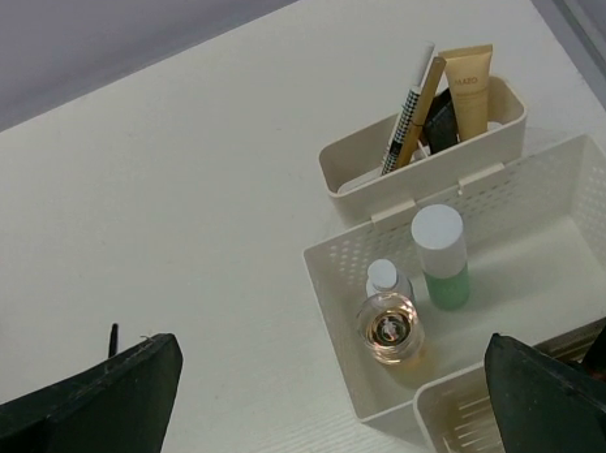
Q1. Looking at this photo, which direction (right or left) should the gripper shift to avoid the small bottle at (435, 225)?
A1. left

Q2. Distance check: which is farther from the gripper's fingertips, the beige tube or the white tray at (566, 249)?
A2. white tray

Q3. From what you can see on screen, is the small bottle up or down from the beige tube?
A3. down

